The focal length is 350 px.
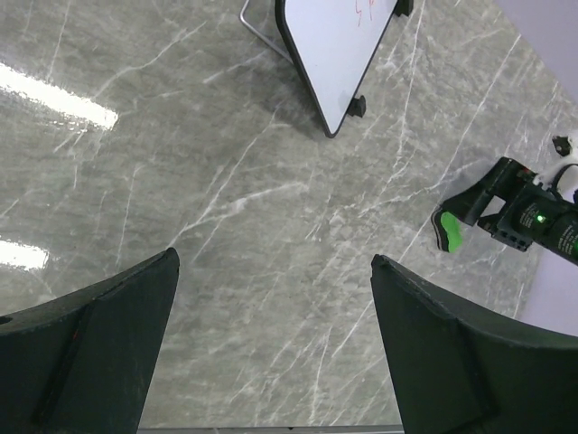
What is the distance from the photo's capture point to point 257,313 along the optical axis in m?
0.426

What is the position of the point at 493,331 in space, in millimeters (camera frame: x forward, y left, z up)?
(71, -42, -23)

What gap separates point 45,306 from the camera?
88 millimetres

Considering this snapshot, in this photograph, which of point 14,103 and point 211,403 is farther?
point 211,403

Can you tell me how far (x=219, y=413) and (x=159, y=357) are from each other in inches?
4.41

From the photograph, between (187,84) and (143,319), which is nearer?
(143,319)

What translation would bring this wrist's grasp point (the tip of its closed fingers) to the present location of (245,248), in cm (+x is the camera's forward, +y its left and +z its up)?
(25.5, 4.3, -1.5)

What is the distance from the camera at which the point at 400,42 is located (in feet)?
1.547

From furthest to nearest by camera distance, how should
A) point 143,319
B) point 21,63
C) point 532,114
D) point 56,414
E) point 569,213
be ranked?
point 532,114
point 569,213
point 21,63
point 143,319
point 56,414

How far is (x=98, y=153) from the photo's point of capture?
0.317 metres

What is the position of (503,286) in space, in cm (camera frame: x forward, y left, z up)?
(70.1, -43.2, -13.4)

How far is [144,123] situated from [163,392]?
28.4 cm

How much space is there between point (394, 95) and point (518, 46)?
31.1 cm

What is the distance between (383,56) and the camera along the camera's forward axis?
46.0cm

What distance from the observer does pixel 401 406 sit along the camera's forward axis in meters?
0.110

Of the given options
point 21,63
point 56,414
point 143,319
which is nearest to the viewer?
point 56,414

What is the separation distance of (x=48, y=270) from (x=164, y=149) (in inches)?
5.93

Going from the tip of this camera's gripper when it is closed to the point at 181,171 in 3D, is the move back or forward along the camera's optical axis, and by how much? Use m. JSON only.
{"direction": "forward", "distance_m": 0.206}

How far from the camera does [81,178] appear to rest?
313mm

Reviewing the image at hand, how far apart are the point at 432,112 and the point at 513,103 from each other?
21.7 centimetres

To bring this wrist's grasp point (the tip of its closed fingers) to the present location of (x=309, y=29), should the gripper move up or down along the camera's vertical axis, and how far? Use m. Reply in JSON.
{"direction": "up", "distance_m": 0.161}

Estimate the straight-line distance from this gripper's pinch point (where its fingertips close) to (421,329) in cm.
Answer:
7.1

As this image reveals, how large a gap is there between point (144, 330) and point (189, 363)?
30.8cm

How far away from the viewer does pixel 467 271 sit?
63.1 centimetres

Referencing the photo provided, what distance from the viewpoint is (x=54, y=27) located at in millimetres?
287

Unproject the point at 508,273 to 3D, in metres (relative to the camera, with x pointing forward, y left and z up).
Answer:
(0.706, -0.446, -0.109)

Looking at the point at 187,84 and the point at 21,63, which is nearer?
the point at 21,63
